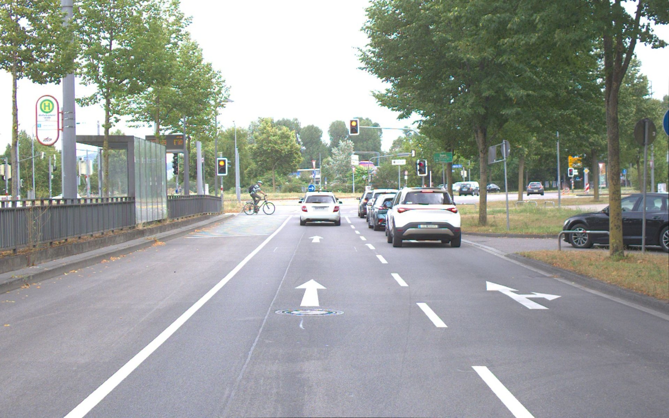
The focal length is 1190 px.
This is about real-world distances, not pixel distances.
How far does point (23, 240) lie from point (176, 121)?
23255mm

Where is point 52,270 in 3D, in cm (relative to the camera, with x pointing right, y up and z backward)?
(-479, -111, -2041)

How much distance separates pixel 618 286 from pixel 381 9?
24884 millimetres

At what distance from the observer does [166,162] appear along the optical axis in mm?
39418

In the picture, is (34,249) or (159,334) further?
(34,249)

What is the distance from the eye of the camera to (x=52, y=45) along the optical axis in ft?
79.6

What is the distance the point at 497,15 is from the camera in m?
22.9

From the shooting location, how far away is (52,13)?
2463cm

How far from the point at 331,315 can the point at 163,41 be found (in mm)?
20732

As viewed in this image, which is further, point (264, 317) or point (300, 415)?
point (264, 317)

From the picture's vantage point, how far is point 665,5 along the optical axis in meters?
19.8

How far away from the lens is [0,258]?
63.8 ft

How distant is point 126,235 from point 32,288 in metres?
12.0

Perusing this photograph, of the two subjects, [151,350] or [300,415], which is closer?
[300,415]

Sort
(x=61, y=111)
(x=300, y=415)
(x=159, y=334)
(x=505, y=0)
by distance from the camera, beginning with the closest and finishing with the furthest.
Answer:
(x=300, y=415), (x=159, y=334), (x=505, y=0), (x=61, y=111)

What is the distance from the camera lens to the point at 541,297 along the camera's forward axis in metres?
17.6

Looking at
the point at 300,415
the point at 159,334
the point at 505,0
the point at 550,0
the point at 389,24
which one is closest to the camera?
the point at 300,415

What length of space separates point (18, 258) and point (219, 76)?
1309 inches

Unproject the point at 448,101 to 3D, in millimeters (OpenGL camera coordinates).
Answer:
(4240, 3717, -43409)

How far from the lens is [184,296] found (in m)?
17.3

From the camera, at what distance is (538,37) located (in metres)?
21.6

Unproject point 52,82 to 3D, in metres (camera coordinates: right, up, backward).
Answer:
(-5.72, 2.50, -24.42)

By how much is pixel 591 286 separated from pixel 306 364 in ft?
34.8
